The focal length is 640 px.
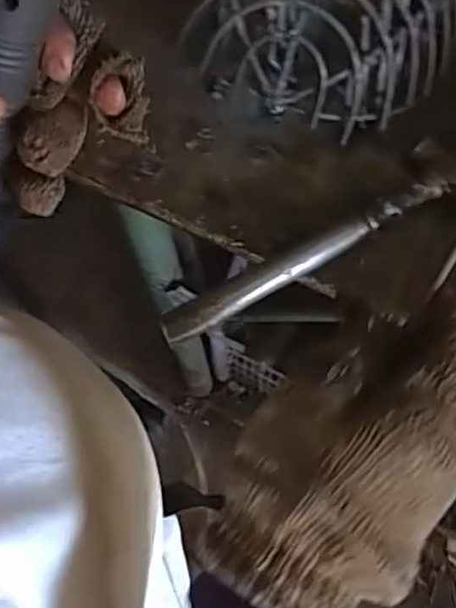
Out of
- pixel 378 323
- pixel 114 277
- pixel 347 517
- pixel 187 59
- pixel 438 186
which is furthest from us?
pixel 114 277

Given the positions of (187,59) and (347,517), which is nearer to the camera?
(347,517)

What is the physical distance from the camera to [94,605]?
1.019 feet

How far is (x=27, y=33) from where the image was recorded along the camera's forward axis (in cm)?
24.9

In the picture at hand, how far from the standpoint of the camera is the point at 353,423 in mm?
251

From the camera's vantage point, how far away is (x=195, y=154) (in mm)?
471

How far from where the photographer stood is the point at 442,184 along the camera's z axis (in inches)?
16.92

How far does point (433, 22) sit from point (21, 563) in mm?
405

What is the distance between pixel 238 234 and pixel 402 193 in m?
0.117

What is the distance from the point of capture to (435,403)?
0.839ft

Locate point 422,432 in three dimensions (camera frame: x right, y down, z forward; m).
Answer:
(0.075, 0.048, 0.249)

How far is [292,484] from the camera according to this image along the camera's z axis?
0.252 meters

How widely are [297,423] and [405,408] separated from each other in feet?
0.140

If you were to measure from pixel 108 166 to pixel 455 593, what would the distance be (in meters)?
1.044

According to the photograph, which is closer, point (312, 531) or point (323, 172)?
point (312, 531)

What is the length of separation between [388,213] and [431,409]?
0.200 m

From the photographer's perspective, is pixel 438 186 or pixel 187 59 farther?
pixel 187 59

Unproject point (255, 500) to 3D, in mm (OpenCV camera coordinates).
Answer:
(12, 75, 259)

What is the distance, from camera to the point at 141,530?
1.124 ft

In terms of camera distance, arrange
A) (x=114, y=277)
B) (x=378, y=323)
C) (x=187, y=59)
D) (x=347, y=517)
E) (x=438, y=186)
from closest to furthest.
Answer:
(x=347, y=517), (x=378, y=323), (x=438, y=186), (x=187, y=59), (x=114, y=277)

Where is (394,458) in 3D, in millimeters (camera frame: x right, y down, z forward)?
(63, 57, 245)

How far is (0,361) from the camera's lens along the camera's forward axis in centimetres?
30.2

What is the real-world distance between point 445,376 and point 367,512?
6.2 centimetres
